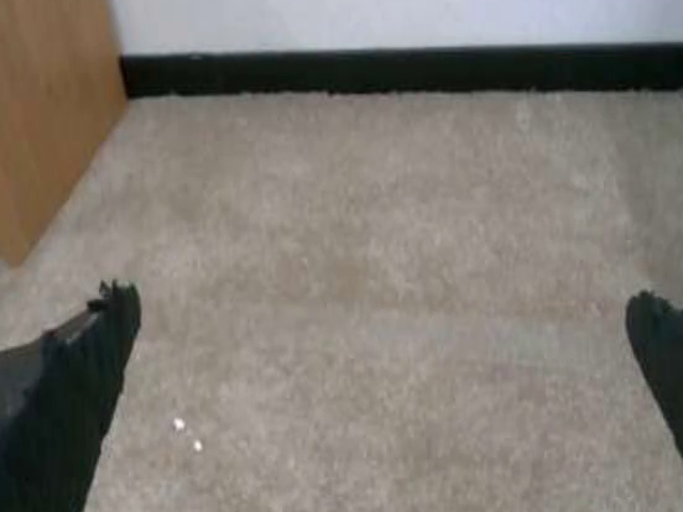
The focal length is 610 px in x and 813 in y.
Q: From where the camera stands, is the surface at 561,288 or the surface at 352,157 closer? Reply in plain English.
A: The nearer to the camera, of the surface at 561,288 and the surface at 352,157, is the surface at 561,288.
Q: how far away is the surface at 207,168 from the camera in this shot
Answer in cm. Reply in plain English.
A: From where the picture was taken, the surface at 207,168 is about 79.0 centimetres away.
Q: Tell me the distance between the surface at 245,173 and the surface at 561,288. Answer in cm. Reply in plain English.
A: The surface at 561,288 lies at a distance from the surface at 245,173 of about 39.9 centimetres.
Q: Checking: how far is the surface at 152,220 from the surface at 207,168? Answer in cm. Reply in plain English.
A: Measured in 3D, the distance from the surface at 152,220 to the surface at 207,168 is 9.9 centimetres.
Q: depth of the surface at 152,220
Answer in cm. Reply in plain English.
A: The surface at 152,220 lies at roughly 72.5 centimetres from the camera.
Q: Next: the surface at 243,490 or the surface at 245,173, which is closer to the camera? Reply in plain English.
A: Measured from the camera, the closer of the surface at 243,490 and the surface at 245,173 is the surface at 243,490.
